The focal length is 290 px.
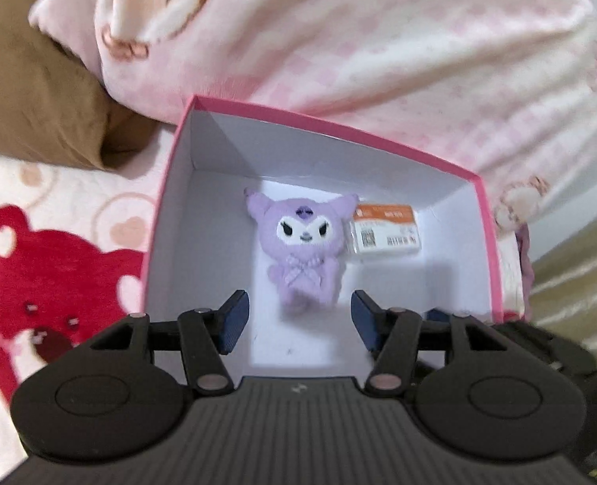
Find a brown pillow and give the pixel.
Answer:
(30, 95)

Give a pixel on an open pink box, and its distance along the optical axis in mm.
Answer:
(334,123), 210 mm

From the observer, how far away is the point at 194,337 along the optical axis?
3.25 inches

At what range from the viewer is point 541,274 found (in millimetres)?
559

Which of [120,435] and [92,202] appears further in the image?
[92,202]

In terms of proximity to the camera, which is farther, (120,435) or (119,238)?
(119,238)

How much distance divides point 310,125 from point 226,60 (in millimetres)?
83

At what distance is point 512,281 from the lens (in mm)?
389

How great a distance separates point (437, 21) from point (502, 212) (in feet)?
0.87

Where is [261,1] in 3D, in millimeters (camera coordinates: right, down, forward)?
(-26, -166, 152)

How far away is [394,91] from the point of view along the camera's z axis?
22.7 cm

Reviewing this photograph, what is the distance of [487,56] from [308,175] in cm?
21.3

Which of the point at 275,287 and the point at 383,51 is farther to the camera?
the point at 275,287

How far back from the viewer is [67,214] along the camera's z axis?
0.22 metres

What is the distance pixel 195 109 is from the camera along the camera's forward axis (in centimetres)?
19.1

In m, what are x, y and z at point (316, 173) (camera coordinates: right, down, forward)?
(0.017, -0.066, 0.278)

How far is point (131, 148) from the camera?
257mm

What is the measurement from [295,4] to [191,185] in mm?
190

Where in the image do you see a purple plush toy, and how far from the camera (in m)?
(304, 245), 0.253 m

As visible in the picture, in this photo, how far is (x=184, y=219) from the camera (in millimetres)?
260
